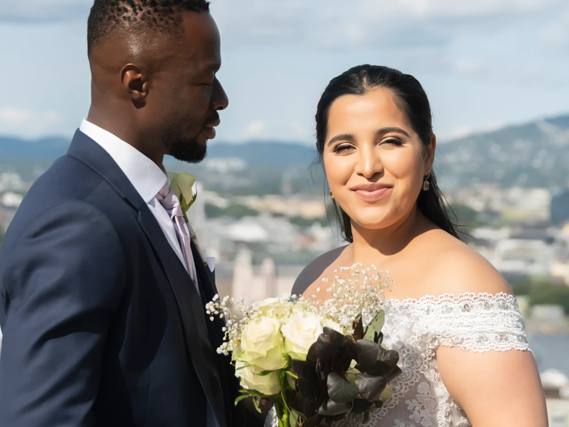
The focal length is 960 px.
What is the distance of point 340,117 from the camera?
1.60 m

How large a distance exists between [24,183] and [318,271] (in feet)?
192

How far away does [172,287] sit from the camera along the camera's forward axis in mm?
1317

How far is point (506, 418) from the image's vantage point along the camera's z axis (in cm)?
141

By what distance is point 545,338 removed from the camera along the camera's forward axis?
38.4 m

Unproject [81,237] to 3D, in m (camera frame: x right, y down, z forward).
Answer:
(-0.25, 0.03, 1.20)

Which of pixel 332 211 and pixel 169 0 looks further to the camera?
pixel 332 211

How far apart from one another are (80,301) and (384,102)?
25.8 inches

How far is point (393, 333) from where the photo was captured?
1.52 metres

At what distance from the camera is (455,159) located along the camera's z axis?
79.7 m

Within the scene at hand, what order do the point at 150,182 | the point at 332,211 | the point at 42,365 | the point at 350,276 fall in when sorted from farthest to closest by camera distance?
1. the point at 332,211
2. the point at 350,276
3. the point at 150,182
4. the point at 42,365

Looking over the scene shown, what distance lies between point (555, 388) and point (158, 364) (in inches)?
933

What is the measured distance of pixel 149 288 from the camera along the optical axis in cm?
129

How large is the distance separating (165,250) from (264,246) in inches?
1924

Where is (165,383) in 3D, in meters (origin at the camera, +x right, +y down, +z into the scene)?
(-0.16, 0.23, 1.29)

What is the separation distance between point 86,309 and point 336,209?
0.85 meters

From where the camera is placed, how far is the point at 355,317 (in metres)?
1.34

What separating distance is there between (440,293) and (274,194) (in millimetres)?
60669

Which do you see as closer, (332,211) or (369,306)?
(369,306)

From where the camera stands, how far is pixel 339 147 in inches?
63.1

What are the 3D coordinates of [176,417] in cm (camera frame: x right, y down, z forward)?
(-15, 28, 131)

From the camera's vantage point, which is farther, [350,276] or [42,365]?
[350,276]

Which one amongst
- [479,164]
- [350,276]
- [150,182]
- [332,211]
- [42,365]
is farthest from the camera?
[479,164]
